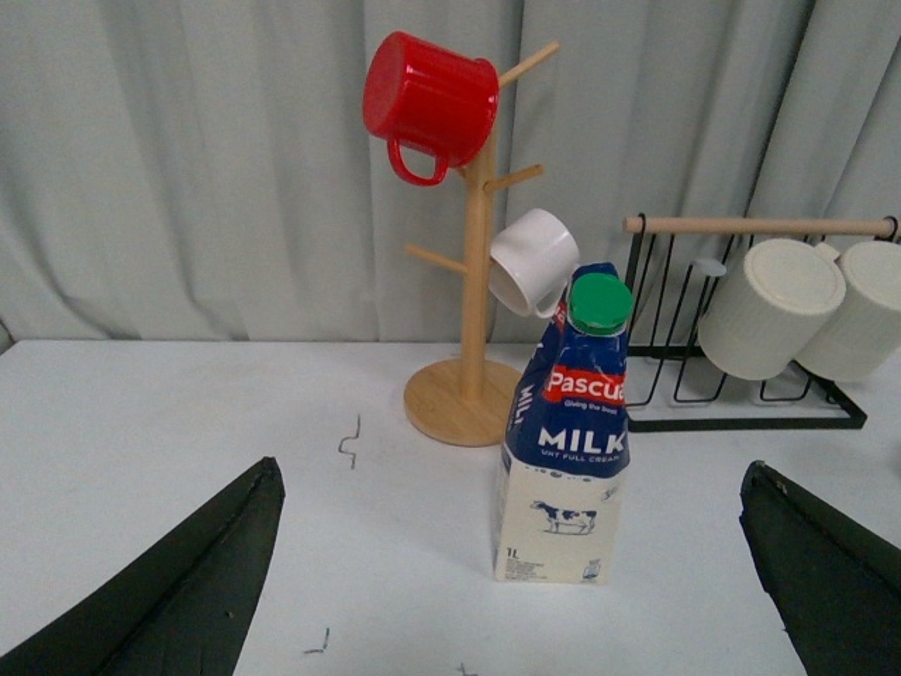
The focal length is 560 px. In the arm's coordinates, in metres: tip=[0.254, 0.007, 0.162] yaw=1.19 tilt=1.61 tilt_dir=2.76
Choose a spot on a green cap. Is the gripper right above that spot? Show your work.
Green cap: at (599, 296)
Spot straight below the gripper: below the image
Offset right in the image ~ 0.066 m
Offset up in the image ~ 0.175 m
Image right, in the arm's axes = (cos(yaw), sin(yaw)) = (cos(1.19), sin(1.19)) = (0.372, 0.928)
Image up, in the arm's axes = (-sin(yaw), cos(yaw)) = (-0.928, 0.372)
Move = offset right * image right + offset up * image up = 0.066 * (0.372, 0.928) + 0.175 * (-0.928, 0.372) = (-0.138, 0.126) m
New position = tip + move = (0.254, 0.007) + (-0.138, 0.126) = (0.116, 0.133) m
Length of the move = sqrt((-0.138)**2 + 0.126**2) = 0.187 m
Lined up (within 0.02 m)? 0.187 >= 0.02, so no
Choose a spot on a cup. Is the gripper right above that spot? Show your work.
Cup: at (430, 97)
Spot straight below the gripper: below the image
Offset right in the image ~ -0.022 m
Offset up in the image ~ 0.298 m
Image right, in the arm's axes = (cos(yaw), sin(yaw)) = (cos(1.19), sin(1.19)) = (0.372, 0.928)
Image up, in the arm's axes = (-sin(yaw), cos(yaw)) = (-0.928, 0.372)
Move = offset right * image right + offset up * image up = -0.022 * (0.372, 0.928) + 0.298 * (-0.928, 0.372) = (-0.285, 0.090) m
New position = tip + move = (0.254, 0.007) + (-0.285, 0.090) = (-0.031, 0.097) m
Length of the move = sqrt((-0.285)**2 + 0.090**2) = 0.299 m
Lined up (within 0.02 m)? 0.299 >= 0.02, so no
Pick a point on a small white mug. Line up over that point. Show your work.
Small white mug: at (775, 302)
Spot straight below the gripper: below the image
Offset right in the image ~ 0.233 m
Offset up in the image ~ 0.298 m
Image right, in the arm's axes = (cos(yaw), sin(yaw)) = (cos(1.19), sin(1.19)) = (0.372, 0.928)
Image up, in the arm's axes = (-sin(yaw), cos(yaw)) = (-0.928, 0.372)
Move = offset right * image right + offset up * image up = 0.233 * (0.372, 0.928) + 0.298 * (-0.928, 0.372) = (-0.190, 0.327) m
New position = tip + move = (0.254, 0.007) + (-0.190, 0.327) = (0.064, 0.334) m
Length of the move = sqrt((-0.190)**2 + 0.327**2) = 0.378 m
Lined up before moving (within 0.02 m)? 0.378 >= 0.02, so no
